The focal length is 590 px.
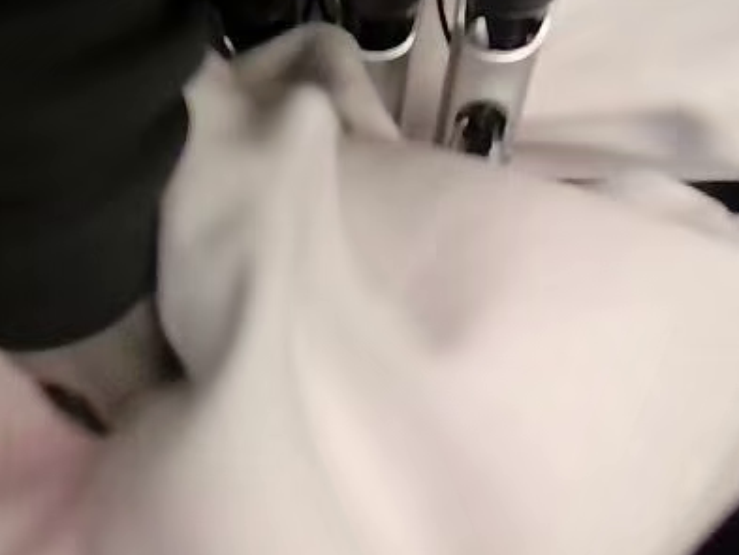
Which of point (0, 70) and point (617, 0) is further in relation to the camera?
point (617, 0)

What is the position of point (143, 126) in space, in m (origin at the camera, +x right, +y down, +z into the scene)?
(-0.023, -0.015, 0.058)

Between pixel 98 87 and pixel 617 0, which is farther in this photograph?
pixel 617 0

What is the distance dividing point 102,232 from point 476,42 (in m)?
0.066

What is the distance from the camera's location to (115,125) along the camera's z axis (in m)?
0.055

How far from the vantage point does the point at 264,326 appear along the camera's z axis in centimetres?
7.1

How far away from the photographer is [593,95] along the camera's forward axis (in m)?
0.164

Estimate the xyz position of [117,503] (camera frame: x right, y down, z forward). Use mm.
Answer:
(-33, 30, 74)

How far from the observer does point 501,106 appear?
0.354 feet

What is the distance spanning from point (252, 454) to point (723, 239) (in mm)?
82

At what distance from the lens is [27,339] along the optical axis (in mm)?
68

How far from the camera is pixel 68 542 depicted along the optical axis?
0.076 m

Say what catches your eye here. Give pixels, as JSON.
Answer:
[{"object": "white cloth", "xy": [467, 443]}]

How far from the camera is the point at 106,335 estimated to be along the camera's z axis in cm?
7.5

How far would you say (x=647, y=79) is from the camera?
0.163 metres

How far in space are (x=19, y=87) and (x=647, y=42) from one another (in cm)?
15.5
